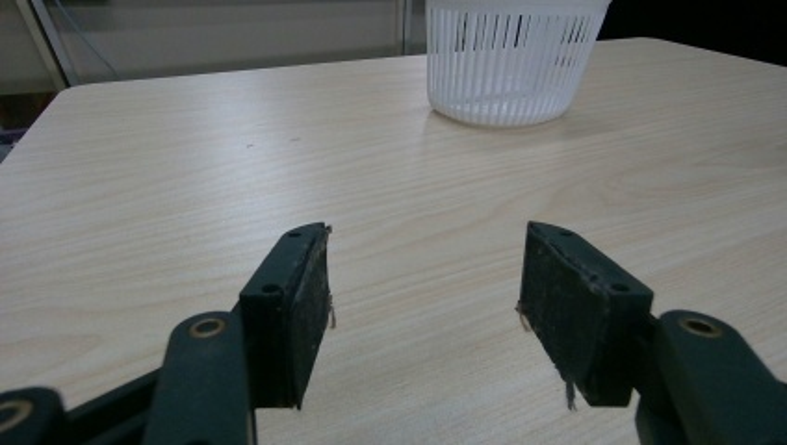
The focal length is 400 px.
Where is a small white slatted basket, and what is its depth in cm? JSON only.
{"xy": [509, 47], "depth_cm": 27.9}
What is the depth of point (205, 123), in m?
0.321
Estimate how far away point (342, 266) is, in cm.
18.9
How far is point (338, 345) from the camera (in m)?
0.153
